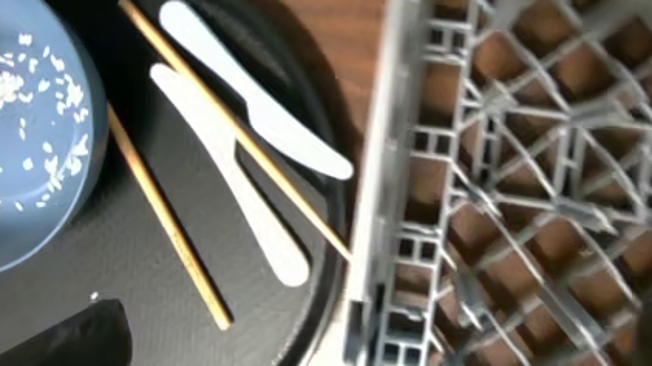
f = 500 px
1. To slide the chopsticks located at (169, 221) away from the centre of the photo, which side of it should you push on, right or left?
Right
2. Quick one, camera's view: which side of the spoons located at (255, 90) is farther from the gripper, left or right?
Left
